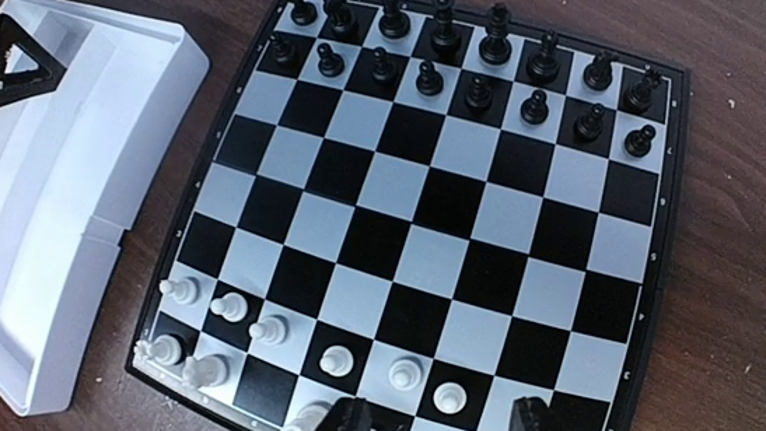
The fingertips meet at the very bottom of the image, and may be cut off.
Looking at the image, is the white chessman near x=164, y=350 situated on the gripper's left or right?
(1) right
(2) left
(2) left
Looking at the image, is the black chessmen near x=495, y=45 situated on the gripper's left or right?
(1) right
(2) left
(1) right
Looking at the image, is the board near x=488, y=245 situated on the gripper's left or right?
(1) left
(2) right
(2) right
Looking at the image, is the white pawn near x=182, y=291 situated on the gripper's left or right?
(1) left
(2) right
(1) left
Along the approach direction, how far must the gripper still advance to reach the black chessmen near x=495, y=45?
(1) 20.9 cm
(2) 32.6 cm
(3) 13.4 cm
(4) 50.9 cm
(1) 20.9 cm
